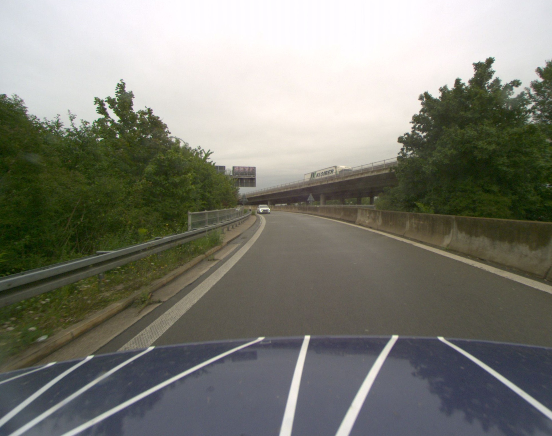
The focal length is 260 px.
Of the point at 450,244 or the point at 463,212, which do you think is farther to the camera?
the point at 463,212

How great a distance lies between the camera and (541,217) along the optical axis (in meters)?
10.1

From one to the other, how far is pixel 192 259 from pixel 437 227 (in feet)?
25.3

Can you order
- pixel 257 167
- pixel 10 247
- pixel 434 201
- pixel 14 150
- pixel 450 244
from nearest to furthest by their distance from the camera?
pixel 14 150 → pixel 10 247 → pixel 450 244 → pixel 434 201 → pixel 257 167

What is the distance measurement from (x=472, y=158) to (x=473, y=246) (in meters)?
5.24

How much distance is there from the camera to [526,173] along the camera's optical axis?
813 centimetres

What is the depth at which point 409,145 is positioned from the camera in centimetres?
1197

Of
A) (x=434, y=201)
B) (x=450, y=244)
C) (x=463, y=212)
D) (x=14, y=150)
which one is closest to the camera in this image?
(x=14, y=150)

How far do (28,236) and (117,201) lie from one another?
7.51ft

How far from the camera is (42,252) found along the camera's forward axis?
676 cm

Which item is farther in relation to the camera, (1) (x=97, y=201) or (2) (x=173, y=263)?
(1) (x=97, y=201)

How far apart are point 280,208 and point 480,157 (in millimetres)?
47556

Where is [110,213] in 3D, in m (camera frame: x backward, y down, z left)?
(-8.58, -0.17, 4.92)

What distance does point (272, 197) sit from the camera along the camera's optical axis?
80.0m

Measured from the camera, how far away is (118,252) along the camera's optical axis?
6852mm

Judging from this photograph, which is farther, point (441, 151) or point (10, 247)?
point (441, 151)

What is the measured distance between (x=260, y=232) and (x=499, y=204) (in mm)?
11545

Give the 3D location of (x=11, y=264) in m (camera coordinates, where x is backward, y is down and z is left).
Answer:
(-5.76, 0.87, 5.03)

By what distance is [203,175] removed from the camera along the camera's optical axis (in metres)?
27.3

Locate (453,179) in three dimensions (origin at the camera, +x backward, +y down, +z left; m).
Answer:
(-10.24, -1.64, -7.68)

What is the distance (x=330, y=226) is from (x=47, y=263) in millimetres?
14262

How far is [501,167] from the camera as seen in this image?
7.82 meters

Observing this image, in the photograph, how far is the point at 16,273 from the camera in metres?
5.87
